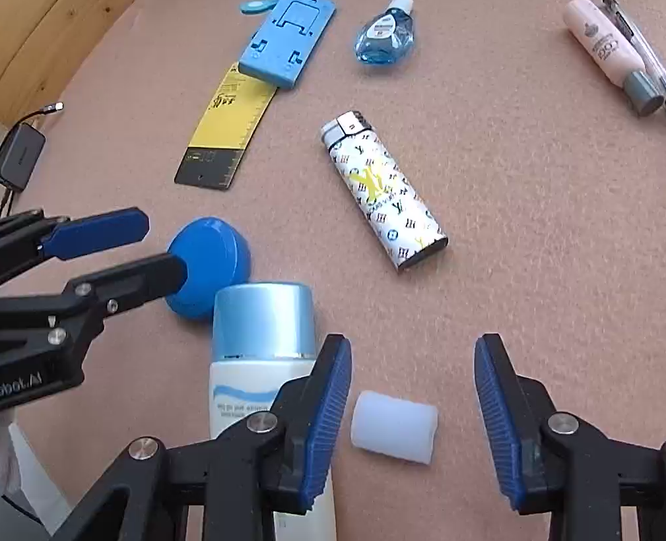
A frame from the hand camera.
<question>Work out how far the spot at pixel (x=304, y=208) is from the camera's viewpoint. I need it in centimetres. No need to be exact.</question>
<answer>19</answer>
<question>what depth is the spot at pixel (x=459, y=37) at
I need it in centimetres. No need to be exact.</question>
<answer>19</answer>
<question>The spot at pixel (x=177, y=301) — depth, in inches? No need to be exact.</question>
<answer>7</answer>
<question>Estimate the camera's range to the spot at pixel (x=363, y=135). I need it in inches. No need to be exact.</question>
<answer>7</answer>
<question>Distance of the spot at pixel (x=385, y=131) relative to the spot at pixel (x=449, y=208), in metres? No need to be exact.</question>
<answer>0.05</answer>
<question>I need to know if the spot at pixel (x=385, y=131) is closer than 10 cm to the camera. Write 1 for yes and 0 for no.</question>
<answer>0</answer>
